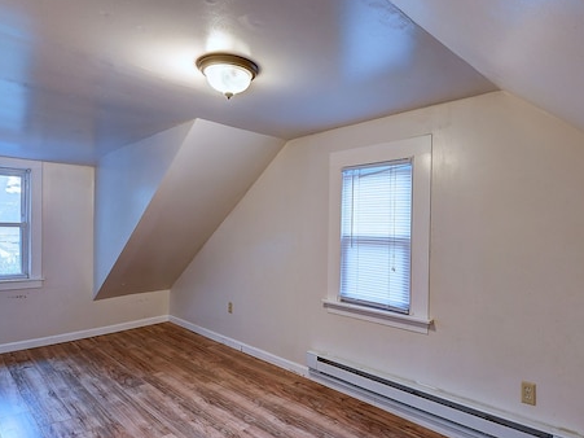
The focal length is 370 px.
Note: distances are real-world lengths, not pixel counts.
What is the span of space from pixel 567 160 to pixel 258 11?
1.68 metres

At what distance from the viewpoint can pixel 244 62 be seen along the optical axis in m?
1.78

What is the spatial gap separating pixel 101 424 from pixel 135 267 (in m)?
1.99

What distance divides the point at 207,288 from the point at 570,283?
11.7 ft

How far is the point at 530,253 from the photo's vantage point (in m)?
1.95

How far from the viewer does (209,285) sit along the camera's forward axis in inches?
172

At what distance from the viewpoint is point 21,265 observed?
4123 mm

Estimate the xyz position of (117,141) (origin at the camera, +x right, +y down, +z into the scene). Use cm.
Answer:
(-158, -70, 347)

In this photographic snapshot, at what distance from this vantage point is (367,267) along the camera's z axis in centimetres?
272

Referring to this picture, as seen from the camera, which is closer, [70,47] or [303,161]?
[70,47]

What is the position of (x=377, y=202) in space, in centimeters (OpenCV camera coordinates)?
(63, -12, 266)

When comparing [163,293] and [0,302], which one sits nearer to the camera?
[0,302]

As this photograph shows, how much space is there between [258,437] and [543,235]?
80.6 inches

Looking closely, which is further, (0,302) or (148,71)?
(0,302)

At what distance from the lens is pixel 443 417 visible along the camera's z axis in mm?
2207

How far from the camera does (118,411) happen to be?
105 inches

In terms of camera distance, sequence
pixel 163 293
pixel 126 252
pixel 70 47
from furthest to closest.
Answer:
1. pixel 163 293
2. pixel 126 252
3. pixel 70 47

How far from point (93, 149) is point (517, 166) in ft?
12.0

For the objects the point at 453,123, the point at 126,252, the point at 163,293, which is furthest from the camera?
the point at 163,293

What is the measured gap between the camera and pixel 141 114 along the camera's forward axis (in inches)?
106

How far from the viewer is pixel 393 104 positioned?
7.70ft

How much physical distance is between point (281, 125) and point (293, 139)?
1.42ft

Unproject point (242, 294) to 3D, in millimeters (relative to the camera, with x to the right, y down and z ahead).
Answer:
(-498, 786, 3873)
